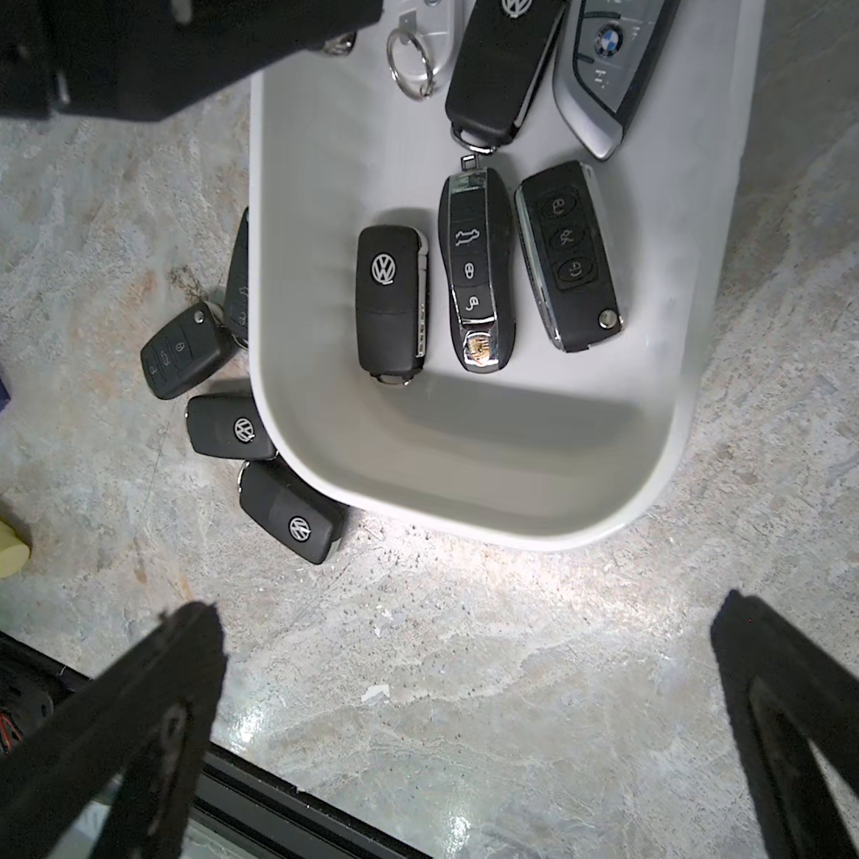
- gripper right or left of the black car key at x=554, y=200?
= left
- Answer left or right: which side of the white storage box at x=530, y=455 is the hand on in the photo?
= left
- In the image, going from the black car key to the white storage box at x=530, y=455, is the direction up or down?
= down
